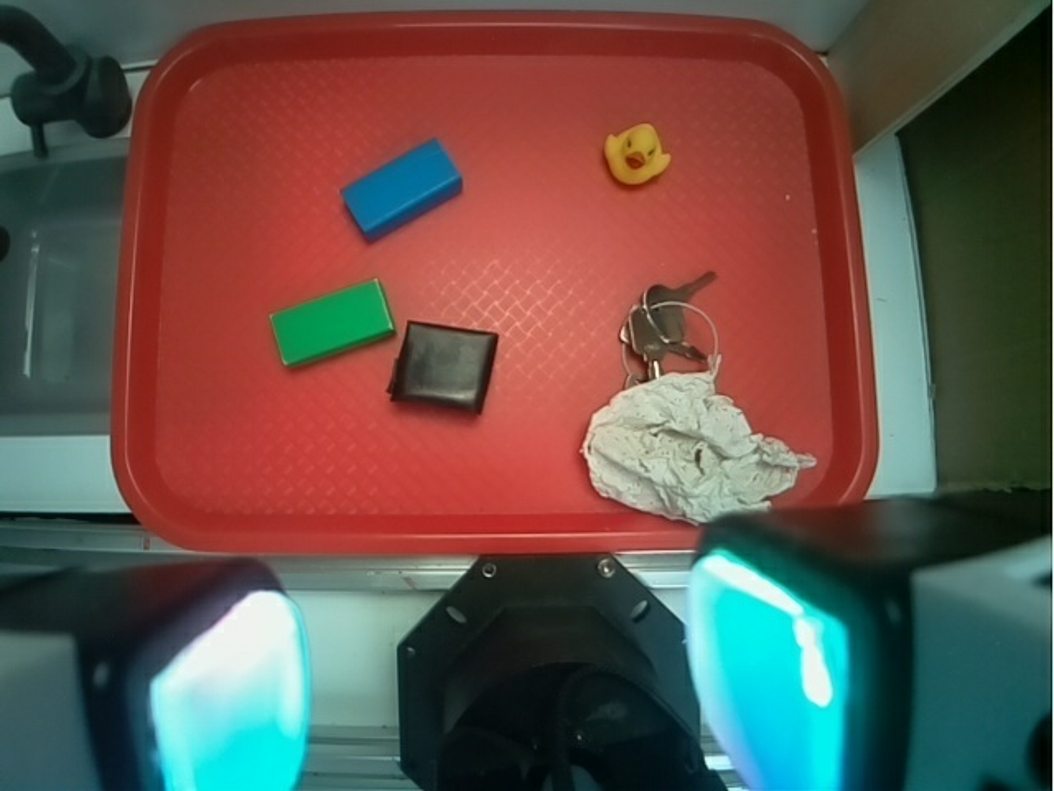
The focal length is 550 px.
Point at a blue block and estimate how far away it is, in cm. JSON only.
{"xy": [402, 185], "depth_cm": 28.8}
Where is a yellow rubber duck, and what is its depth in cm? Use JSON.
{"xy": [638, 155], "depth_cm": 28.3}
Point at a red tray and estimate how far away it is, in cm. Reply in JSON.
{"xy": [233, 477], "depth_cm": 28.5}
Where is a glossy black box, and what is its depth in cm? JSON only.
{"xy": [447, 366], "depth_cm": 27.2}
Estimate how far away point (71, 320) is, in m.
0.293
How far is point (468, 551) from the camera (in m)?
0.274
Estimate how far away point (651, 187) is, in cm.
30.5
